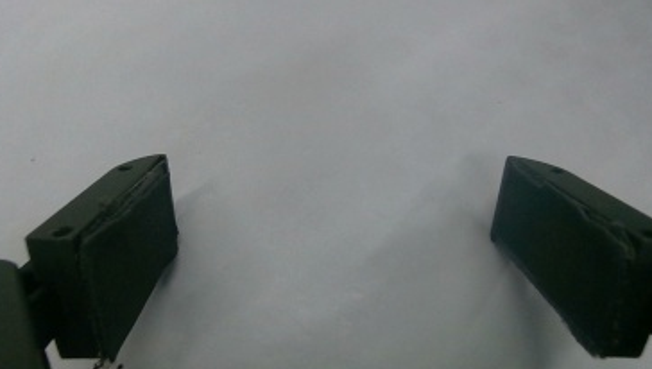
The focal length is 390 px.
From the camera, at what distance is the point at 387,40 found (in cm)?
13.3

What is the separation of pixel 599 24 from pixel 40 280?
18.0cm

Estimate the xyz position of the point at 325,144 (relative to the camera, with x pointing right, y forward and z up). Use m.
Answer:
(0.000, 0.115, 0.012)

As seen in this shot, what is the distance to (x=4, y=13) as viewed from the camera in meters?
0.128

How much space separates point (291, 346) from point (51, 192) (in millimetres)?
77

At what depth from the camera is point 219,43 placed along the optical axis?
12.8 cm

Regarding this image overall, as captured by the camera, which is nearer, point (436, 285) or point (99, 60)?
point (436, 285)

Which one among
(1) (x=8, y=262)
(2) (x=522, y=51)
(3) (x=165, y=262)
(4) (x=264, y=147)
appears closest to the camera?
(1) (x=8, y=262)

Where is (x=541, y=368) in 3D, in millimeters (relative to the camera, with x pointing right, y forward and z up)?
(51, 94, -44)

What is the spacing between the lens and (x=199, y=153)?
11.1 cm

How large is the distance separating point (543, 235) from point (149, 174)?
0.081 metres

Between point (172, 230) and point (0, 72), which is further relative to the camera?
point (0, 72)

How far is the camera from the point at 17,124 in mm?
111

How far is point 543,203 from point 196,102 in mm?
96

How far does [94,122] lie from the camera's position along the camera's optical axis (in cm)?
11.3

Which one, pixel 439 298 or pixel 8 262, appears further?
pixel 439 298

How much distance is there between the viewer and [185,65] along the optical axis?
12.4 centimetres

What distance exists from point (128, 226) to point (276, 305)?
0.136ft

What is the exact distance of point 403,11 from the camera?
0.456 ft

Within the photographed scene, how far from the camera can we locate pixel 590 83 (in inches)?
5.14

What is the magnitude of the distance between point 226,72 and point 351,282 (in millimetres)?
76

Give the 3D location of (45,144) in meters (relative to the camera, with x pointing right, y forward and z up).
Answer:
(-0.082, 0.109, 0.012)

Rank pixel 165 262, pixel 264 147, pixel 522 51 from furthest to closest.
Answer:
pixel 522 51 → pixel 264 147 → pixel 165 262
